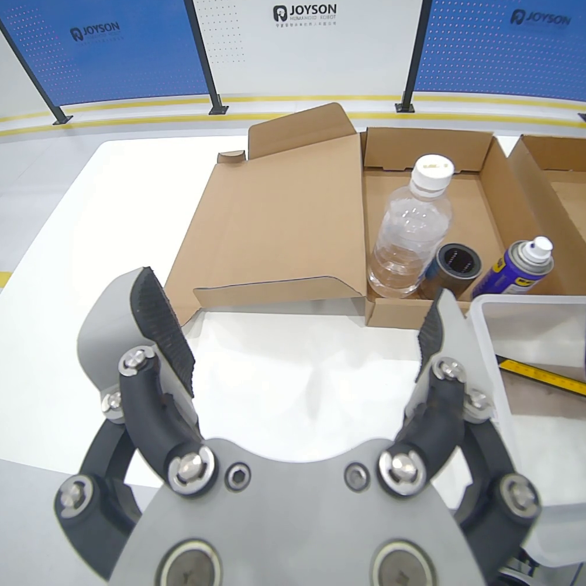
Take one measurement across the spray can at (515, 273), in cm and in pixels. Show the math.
Physical size ≈ 4.5 cm
Endpoints: (500, 258), (531, 289)
Size in pixels = sqrt((531 - 500)^2 + (289 - 258)^2) = 44 px
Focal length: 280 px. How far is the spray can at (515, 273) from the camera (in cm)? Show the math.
Depth = focal length * physical size / size in pixels = 280 * 4.5 / 44 = 28.6 cm
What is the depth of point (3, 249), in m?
1.526
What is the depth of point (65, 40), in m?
1.842
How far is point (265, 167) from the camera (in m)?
0.484
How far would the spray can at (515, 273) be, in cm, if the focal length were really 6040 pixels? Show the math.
Depth = focal length * physical size / size in pixels = 6040 * 4.5 / 44 = 617.7 cm
